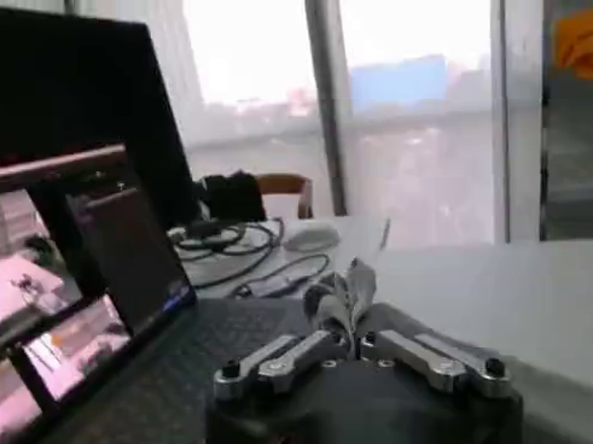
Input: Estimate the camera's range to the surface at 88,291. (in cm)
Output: It's roughly 43.5cm from the lens.
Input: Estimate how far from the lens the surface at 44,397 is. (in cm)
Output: I'd say 37.1cm.
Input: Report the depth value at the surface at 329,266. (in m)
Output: It's roughly 0.635m from the lens.
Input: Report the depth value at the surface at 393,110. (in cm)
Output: Approximately 167.1cm.
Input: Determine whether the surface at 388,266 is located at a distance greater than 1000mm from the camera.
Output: No
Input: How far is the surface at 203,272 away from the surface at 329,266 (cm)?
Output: That's roughly 22.0cm.
